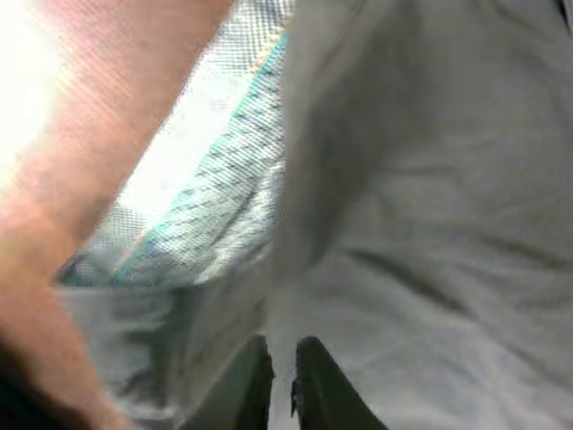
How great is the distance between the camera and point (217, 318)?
7.42 inches

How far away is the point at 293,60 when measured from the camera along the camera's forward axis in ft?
0.505

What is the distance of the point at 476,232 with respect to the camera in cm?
17.4

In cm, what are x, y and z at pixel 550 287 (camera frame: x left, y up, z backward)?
(-12.2, -3.3, -17.8)

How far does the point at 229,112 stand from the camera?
6.35 inches

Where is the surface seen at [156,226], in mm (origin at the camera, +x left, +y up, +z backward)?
(59, -5, -176)

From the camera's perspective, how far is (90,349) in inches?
7.70

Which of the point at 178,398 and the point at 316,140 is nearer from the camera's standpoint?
the point at 316,140

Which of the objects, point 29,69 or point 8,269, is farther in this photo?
point 8,269

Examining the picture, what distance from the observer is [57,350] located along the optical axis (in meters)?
0.205

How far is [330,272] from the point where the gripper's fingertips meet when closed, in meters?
0.089

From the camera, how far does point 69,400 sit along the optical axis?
0.213 meters

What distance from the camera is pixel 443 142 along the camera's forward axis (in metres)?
0.165

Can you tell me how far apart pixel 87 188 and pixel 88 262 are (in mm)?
36

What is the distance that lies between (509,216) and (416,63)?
0.260 ft

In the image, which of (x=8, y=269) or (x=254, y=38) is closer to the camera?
(x=254, y=38)

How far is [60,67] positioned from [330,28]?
0.116 meters

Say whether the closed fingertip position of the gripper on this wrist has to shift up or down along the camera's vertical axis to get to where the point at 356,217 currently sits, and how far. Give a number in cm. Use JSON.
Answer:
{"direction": "up", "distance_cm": 3.3}

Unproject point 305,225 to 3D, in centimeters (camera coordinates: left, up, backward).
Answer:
(-0.8, -0.5, -17.4)

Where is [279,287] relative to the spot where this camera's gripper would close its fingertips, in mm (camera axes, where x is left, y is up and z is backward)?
(2, 1, -87)

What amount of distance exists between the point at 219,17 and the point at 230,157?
56mm

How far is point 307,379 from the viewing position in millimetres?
73

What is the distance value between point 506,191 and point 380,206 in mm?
55

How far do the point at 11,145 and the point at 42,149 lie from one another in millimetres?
15

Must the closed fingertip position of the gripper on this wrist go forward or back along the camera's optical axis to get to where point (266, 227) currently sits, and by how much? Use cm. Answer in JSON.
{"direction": "forward", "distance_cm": 7.9}
